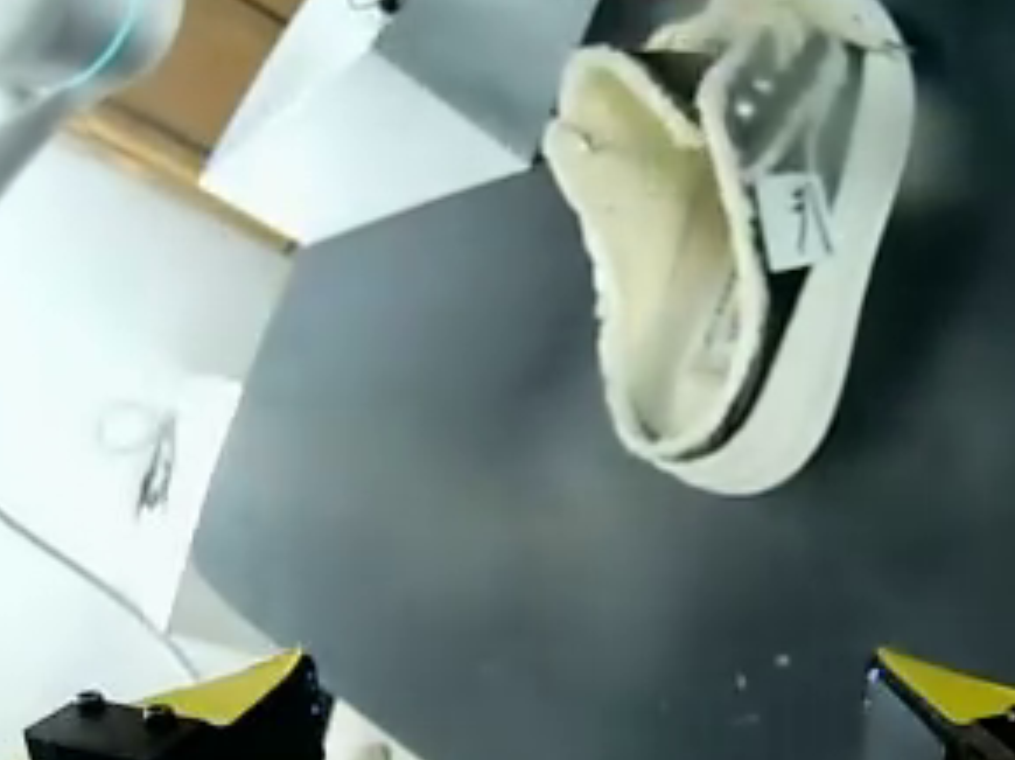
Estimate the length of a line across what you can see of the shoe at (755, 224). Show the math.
Actual size: about 12.7 cm
Opposite edges: (552, 169), (872, 257)
Apparent size = sqrt((872 - 552)^2 + (257 - 169)^2) = 332 px
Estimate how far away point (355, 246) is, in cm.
64.3
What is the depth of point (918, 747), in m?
0.085
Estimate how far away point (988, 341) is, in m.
0.236
